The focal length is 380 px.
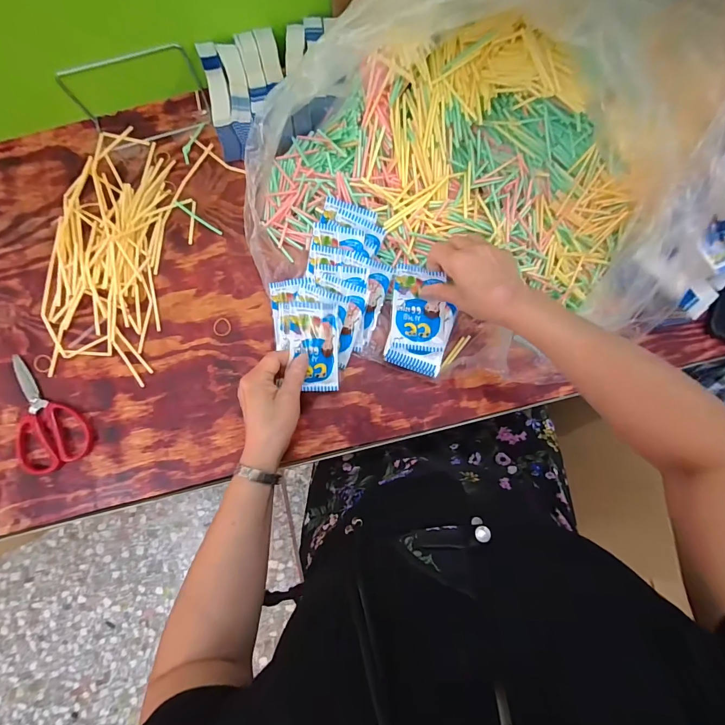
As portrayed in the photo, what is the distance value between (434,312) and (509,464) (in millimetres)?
232

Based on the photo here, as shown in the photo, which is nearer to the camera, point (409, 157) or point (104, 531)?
point (409, 157)

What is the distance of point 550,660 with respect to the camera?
0.20 meters

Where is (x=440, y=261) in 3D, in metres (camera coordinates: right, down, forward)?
(0.087, -0.112, 0.413)

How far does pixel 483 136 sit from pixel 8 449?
70.4cm

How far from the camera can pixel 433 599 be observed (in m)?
0.22

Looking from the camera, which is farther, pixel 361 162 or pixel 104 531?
pixel 104 531

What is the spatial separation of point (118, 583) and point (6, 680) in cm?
36.8

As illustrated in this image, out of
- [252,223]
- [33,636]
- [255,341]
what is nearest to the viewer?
[252,223]

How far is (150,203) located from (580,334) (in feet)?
1.73

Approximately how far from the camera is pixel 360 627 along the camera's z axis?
21.2 centimetres

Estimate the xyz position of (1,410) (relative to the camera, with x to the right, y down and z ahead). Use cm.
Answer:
(-44.0, 5.9, 47.0)

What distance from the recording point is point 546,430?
0.53 meters

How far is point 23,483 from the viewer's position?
18.55 inches

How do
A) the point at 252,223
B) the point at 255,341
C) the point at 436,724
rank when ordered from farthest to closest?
the point at 255,341 > the point at 252,223 > the point at 436,724

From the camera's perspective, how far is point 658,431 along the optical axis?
0.29 m

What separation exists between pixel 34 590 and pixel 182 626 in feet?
3.56

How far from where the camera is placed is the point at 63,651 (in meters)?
1.02

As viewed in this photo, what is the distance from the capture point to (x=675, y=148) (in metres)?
0.39

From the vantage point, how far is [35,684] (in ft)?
3.34

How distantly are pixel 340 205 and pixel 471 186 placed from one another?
0.17 metres

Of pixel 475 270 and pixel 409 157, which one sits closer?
pixel 475 270

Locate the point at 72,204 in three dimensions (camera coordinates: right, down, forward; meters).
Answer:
(-0.369, -0.201, 0.487)
